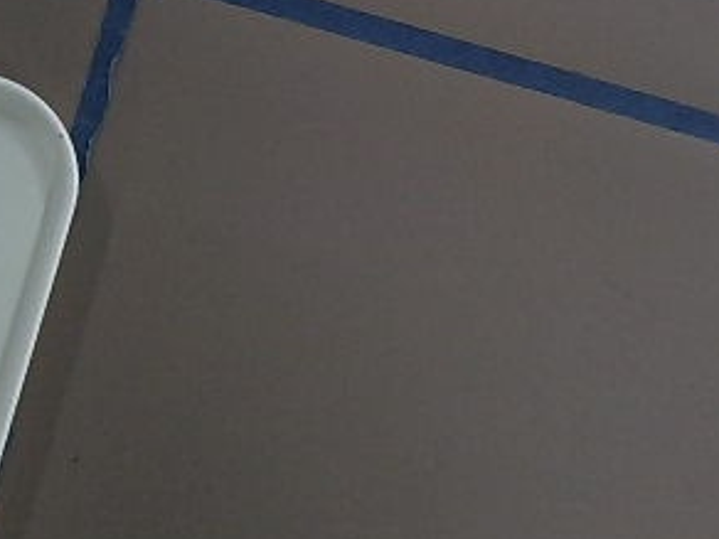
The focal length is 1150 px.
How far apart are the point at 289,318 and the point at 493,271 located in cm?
7.2

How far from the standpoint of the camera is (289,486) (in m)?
0.385

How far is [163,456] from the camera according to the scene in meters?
0.380

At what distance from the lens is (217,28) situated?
381 millimetres

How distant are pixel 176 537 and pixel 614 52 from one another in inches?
8.74

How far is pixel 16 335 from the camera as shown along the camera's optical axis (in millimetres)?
368

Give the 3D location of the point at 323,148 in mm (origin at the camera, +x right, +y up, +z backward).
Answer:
(-12, 41, -386)

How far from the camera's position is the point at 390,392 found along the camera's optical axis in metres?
0.389

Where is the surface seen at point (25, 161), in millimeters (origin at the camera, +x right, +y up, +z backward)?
(-109, 35, -370)

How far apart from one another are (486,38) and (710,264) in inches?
4.36

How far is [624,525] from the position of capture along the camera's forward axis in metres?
0.399

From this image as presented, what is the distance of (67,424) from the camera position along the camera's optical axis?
1.232 ft

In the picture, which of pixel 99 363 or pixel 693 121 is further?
pixel 693 121

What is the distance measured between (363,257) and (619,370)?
97 millimetres

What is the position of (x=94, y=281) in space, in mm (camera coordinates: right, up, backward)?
(-87, -4, -376)

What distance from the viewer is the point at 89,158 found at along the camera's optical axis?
37.6 cm

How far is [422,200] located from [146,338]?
0.104m

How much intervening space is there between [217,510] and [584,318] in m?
0.140

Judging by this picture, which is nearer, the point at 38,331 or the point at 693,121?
the point at 38,331

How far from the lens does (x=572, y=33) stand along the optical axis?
39.7 cm
